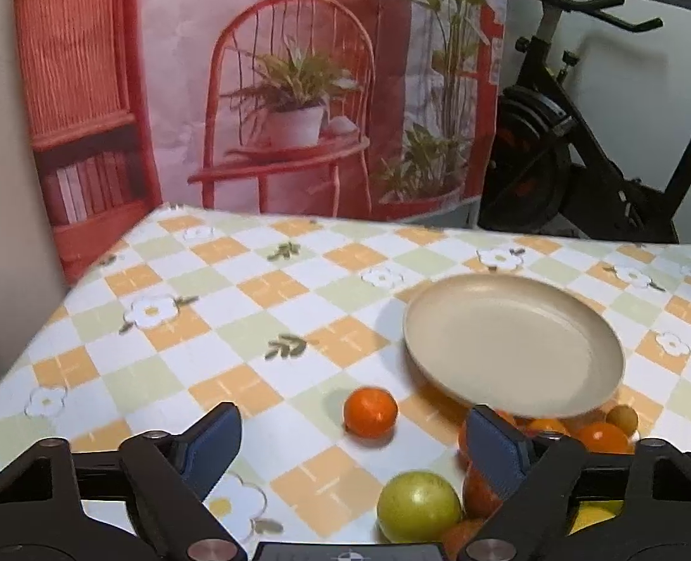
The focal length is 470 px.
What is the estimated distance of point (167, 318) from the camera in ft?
1.400

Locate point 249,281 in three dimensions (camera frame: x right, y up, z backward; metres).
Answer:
(-0.100, -0.001, -0.488)

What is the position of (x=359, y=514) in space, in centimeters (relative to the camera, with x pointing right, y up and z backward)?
(0.8, -14.1, -26.3)

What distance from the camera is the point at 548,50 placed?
1.246m

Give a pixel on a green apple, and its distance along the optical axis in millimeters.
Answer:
(418, 506), 228 millimeters

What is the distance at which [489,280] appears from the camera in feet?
1.492

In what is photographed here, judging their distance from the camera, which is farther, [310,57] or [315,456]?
[310,57]

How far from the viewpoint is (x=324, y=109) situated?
999 mm

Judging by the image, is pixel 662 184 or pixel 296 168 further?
pixel 662 184

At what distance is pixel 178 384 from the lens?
0.354m

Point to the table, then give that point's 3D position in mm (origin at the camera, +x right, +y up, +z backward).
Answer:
(209,328), at (-123, -43, -416)

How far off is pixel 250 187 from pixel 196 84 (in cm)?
25.7

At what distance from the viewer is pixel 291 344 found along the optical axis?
40.4cm

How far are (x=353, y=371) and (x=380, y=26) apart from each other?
0.896 metres

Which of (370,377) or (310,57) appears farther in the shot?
(310,57)

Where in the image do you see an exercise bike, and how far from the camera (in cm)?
(593,154), 123.6 cm

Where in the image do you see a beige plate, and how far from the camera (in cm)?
[513,347], 39.6 cm

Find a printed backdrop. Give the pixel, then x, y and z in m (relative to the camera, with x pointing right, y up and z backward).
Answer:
[260,50], at (-0.165, 0.448, -0.836)

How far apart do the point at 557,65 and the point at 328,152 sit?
0.815 meters

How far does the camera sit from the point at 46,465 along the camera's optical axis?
0.257 feet

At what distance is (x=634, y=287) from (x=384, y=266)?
1.018 feet

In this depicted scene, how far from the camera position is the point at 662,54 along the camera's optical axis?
1148 mm
